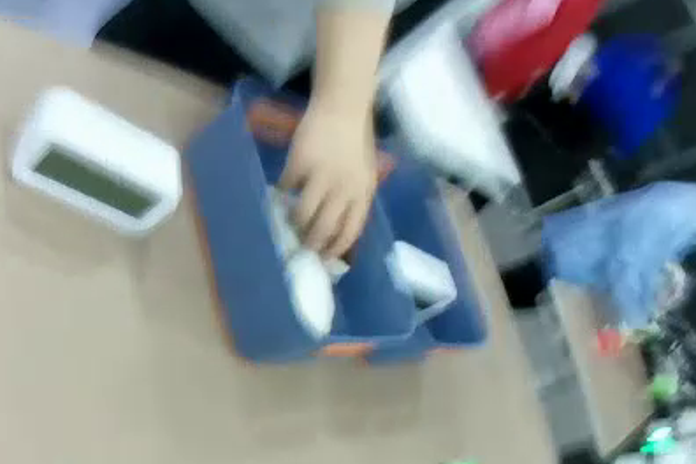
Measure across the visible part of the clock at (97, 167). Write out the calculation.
Physical size ≈ 8.7 cm
Edge pixels: (76, 210), (122, 117)
Size in pixels = √((122 - 76)² + (210 - 117)²) = 104 px
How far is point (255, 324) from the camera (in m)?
0.571
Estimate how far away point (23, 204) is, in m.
0.488
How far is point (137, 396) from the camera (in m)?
0.501
